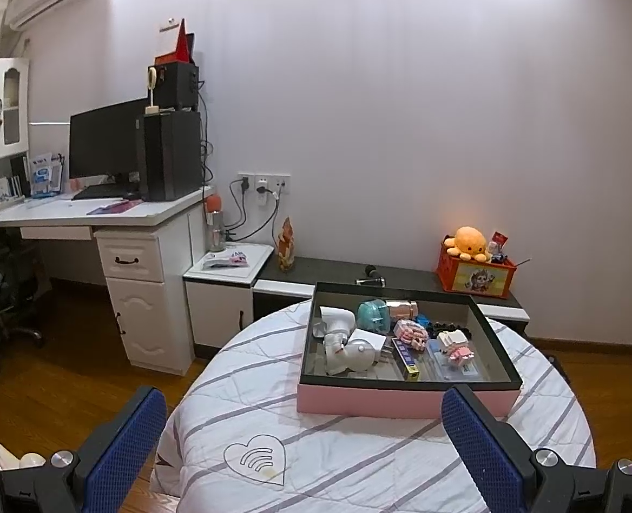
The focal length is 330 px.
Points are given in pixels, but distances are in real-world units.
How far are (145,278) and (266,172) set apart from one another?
714 mm

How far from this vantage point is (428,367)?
1.451ft

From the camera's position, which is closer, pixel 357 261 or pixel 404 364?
pixel 404 364

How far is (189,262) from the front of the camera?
4.422 ft

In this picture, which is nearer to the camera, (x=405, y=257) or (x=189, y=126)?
(x=189, y=126)

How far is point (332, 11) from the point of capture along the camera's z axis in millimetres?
1188

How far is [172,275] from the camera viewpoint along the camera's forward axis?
1206 millimetres

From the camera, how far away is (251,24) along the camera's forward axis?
48.65 inches

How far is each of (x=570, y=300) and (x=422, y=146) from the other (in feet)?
4.074

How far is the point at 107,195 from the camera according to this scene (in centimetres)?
132.9

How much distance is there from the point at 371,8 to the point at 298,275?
1261 mm

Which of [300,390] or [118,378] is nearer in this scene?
[300,390]

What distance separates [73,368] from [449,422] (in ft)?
5.713

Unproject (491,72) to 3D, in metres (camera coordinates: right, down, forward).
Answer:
(0.798, -0.858, 1.196)

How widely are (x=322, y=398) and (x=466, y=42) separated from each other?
1551mm

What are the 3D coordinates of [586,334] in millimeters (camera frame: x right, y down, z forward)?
(1739, 438, 1566)

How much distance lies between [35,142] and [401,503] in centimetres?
254.5

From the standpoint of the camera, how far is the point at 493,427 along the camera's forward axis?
0.076 m

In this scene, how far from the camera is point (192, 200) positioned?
1.325 m

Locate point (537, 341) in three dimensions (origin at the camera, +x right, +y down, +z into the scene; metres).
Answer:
(1.323, 0.462, 1.613)

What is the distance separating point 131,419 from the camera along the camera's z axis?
0.076 m

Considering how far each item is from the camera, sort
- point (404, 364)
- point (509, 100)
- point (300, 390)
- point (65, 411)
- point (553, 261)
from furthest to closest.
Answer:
point (553, 261), point (509, 100), point (65, 411), point (404, 364), point (300, 390)

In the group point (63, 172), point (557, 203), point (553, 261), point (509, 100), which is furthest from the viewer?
point (63, 172)
